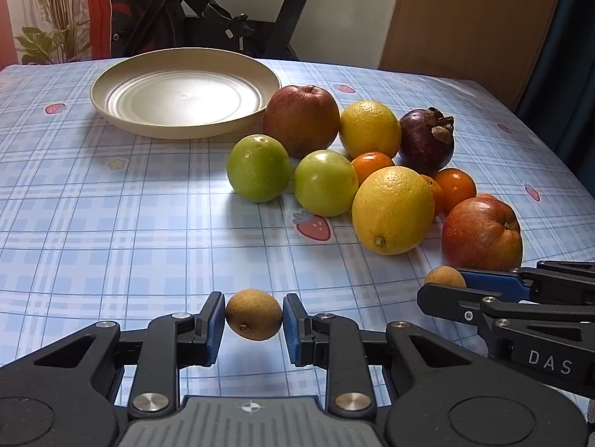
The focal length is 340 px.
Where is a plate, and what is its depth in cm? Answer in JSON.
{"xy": [173, 92], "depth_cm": 34.6}
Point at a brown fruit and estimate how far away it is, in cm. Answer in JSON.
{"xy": [252, 310], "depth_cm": 14.6}
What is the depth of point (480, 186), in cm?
29.6
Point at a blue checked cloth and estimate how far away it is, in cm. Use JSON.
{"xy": [37, 221], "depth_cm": 21.8}
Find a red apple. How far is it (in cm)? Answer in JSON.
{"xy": [482, 236], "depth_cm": 18.2}
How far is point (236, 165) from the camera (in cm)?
22.6
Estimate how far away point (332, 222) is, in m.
0.244
